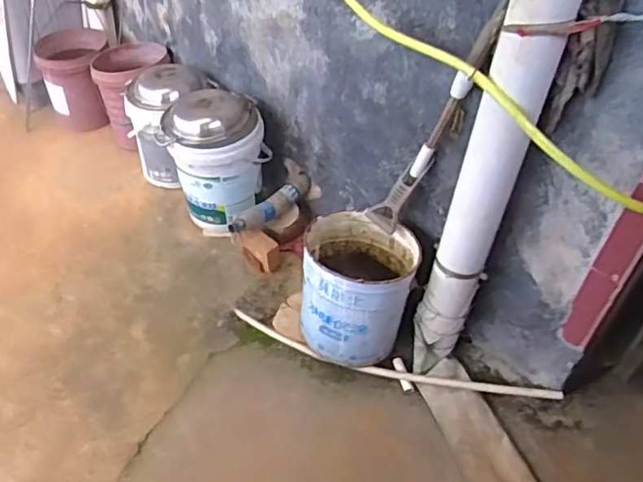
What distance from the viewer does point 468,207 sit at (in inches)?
54.05

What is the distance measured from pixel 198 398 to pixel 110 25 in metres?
1.658

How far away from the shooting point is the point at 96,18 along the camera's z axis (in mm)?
2264

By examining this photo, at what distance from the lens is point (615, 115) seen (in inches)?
45.48

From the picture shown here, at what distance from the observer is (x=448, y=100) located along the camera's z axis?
1.363m

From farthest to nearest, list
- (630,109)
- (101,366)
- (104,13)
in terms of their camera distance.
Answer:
(104,13) > (101,366) > (630,109)

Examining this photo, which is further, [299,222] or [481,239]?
[299,222]

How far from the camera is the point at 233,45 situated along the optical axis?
1871 millimetres

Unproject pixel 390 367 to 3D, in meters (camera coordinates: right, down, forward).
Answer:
(0.185, 0.361, 1.731)

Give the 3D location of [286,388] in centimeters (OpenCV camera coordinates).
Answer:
(-10.3, 40.1, 160.6)

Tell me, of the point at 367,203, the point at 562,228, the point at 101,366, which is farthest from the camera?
the point at 367,203

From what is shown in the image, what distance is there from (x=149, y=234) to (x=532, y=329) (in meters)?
1.216

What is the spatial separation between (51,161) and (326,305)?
1.414m

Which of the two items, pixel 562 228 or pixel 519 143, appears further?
pixel 562 228

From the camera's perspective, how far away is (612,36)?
1.053 meters

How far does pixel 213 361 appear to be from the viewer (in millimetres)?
1645

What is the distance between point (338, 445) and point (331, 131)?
0.879 m

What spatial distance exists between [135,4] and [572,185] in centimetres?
176.7

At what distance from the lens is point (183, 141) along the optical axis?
175.6cm

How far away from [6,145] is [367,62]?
5.570ft

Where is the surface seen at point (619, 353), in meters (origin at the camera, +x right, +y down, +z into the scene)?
(0.796, 0.299, 1.743)

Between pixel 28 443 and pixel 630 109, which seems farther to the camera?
pixel 28 443

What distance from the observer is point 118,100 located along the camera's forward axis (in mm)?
2101
